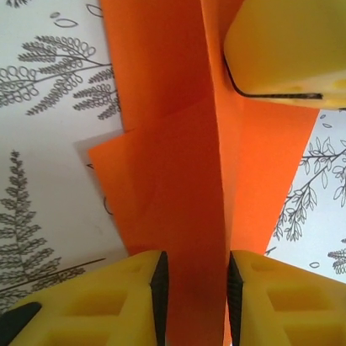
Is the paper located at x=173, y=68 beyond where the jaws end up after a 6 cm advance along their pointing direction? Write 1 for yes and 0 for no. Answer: 0
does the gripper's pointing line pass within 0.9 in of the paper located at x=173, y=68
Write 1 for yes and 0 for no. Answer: 0
